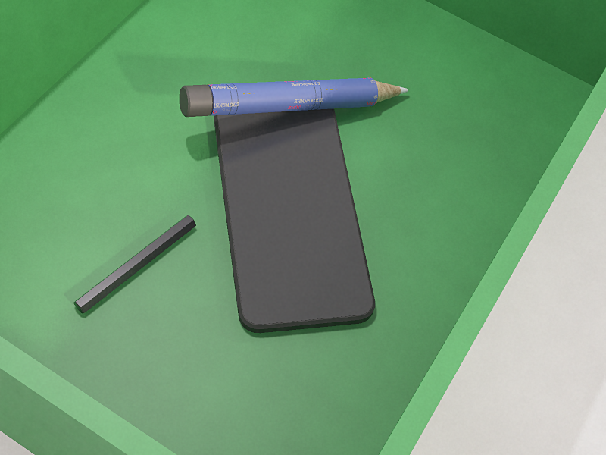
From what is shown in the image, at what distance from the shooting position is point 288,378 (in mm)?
458

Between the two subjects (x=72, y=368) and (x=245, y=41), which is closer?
(x=72, y=368)

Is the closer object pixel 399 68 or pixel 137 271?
pixel 137 271

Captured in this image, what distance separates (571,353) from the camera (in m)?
0.487

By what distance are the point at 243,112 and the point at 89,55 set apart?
0.118 metres

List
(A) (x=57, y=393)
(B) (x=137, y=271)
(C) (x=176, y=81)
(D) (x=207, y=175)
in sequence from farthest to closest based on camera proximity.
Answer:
1. (C) (x=176, y=81)
2. (D) (x=207, y=175)
3. (B) (x=137, y=271)
4. (A) (x=57, y=393)

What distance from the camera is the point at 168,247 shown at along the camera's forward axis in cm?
49.1

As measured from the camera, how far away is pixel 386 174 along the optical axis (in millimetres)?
533

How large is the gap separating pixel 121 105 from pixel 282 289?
16.0 centimetres

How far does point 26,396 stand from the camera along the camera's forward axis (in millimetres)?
336

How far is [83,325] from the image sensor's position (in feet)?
1.514

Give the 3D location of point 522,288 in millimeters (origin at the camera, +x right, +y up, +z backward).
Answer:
(125, -35, -505)

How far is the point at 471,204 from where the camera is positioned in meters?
0.528

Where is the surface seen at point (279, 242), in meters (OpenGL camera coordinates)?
(-0.013, -0.008, -0.491)

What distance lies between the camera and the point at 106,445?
32.1cm

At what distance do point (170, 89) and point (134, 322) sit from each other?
0.160 meters

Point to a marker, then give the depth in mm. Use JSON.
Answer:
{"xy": [283, 96], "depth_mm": 515}

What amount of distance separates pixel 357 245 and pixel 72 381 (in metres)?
0.169
